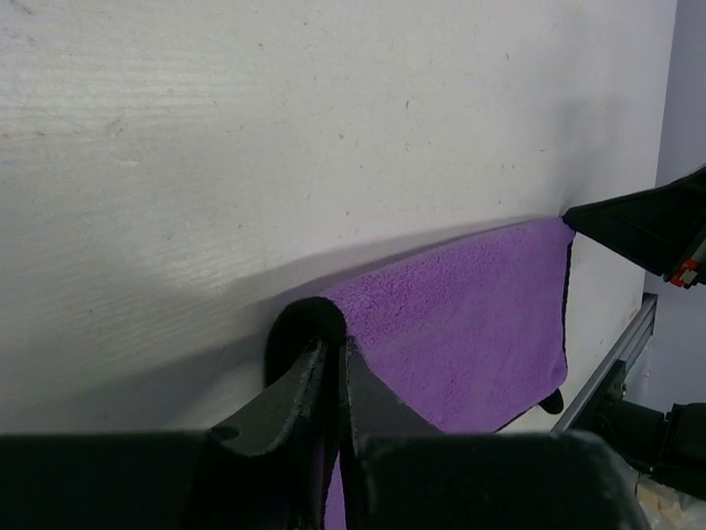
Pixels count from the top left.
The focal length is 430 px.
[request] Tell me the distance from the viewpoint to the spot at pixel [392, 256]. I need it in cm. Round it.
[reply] about 20 centimeters
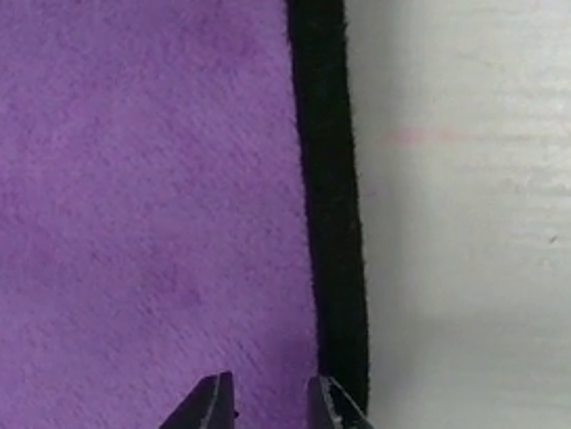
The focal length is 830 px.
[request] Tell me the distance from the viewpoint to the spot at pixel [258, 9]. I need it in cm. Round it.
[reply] about 14 centimeters
